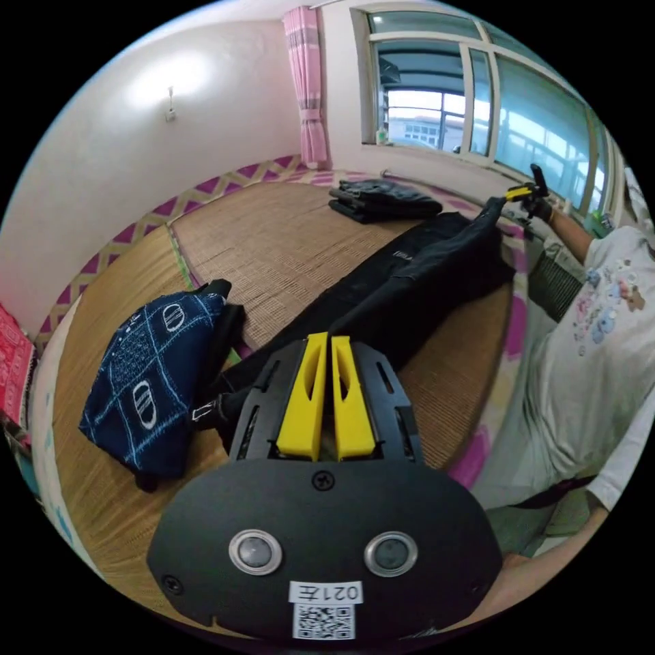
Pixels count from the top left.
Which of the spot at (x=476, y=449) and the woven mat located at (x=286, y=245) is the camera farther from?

The woven mat located at (x=286, y=245).

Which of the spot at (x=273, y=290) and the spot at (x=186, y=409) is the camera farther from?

The spot at (x=273, y=290).

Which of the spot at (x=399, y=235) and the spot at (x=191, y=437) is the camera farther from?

The spot at (x=399, y=235).

